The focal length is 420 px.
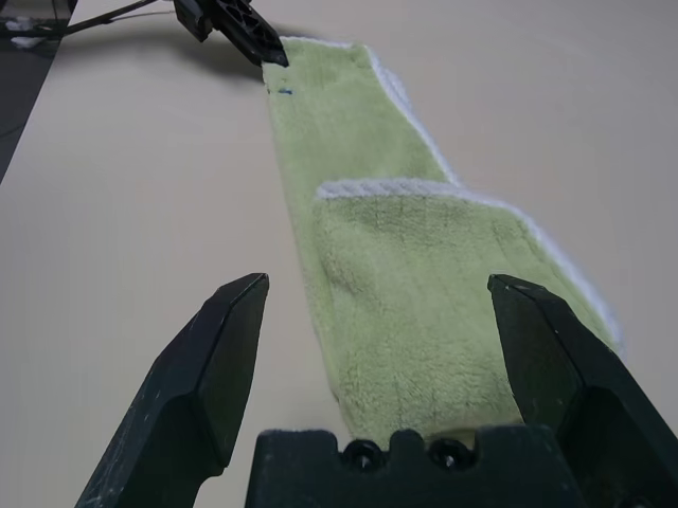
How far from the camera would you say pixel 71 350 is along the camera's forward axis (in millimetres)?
176

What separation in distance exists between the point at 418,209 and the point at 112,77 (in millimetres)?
276

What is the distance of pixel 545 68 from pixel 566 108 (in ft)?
0.315

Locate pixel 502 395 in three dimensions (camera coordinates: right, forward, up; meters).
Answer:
(0.070, 0.170, -0.058)

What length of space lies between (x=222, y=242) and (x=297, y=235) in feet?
0.136

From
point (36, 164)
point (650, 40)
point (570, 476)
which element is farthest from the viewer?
point (650, 40)

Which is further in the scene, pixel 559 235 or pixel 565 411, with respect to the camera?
pixel 559 235

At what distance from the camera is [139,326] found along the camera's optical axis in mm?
188

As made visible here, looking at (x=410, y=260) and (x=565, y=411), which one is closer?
(x=565, y=411)

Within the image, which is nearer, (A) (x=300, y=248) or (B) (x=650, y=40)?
(A) (x=300, y=248)

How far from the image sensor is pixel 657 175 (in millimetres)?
338

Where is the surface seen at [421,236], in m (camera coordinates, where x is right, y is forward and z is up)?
(0.049, 0.229, 0.010)

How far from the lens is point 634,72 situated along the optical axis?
49.6 centimetres

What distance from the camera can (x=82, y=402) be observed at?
163 mm

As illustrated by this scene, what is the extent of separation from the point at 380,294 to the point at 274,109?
0.190 metres

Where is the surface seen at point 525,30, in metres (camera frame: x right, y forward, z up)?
(0.262, 0.555, 0.304)

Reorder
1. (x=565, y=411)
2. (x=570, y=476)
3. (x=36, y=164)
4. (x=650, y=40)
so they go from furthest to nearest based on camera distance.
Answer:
(x=650, y=40), (x=36, y=164), (x=565, y=411), (x=570, y=476)

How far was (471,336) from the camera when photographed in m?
0.188

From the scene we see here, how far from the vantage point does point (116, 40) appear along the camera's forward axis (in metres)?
0.381

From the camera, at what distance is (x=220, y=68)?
0.367 m

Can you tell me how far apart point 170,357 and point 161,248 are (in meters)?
0.152

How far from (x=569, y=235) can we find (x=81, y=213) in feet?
0.984

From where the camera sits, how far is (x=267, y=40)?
1.225 ft
